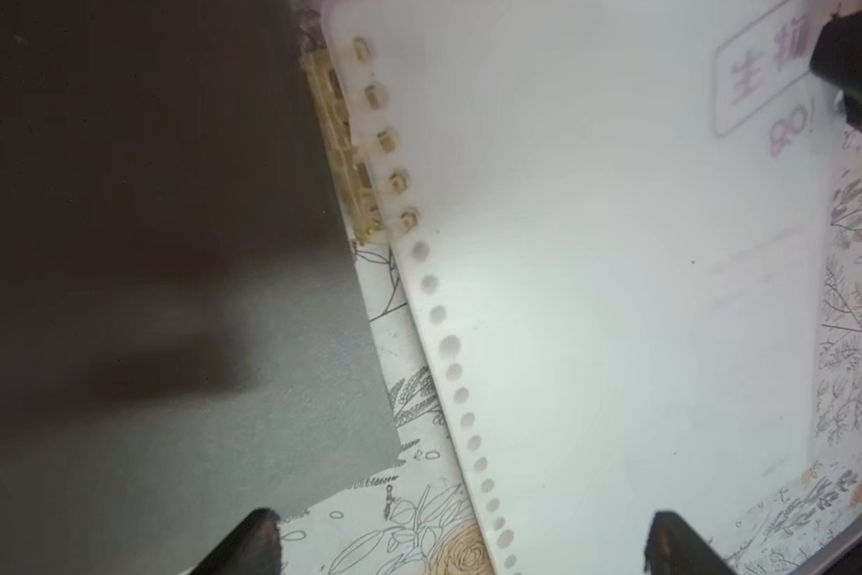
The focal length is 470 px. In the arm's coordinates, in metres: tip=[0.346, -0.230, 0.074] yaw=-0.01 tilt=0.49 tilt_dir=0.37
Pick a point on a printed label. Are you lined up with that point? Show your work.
Printed label: pixel (765, 72)
Where the gripper would land: (393, 387)
Offset right in the picture ≈ 0.145 m
Offset up in the picture ≈ 0.087 m
Picture right, in the arm's axes = (cos(yaw), sin(yaw)) = (cos(-0.01), sin(-0.01)) = (1.000, -0.010)
Picture up, in the arm's axes = (-sin(yaw), cos(yaw)) = (0.010, 1.000)
Move = offset right × picture right + offset up × picture up = 0.145 × (1.000, -0.010) + 0.087 × (0.010, 1.000) = (0.146, 0.086) m
New position = tip + move = (0.346, -0.230) + (0.146, 0.086) = (0.492, -0.144) m
Distance to move = √(0.146² + 0.086²) = 0.169 m
Lined up (within 0.02 m)? 0.169 ≥ 0.02, so no
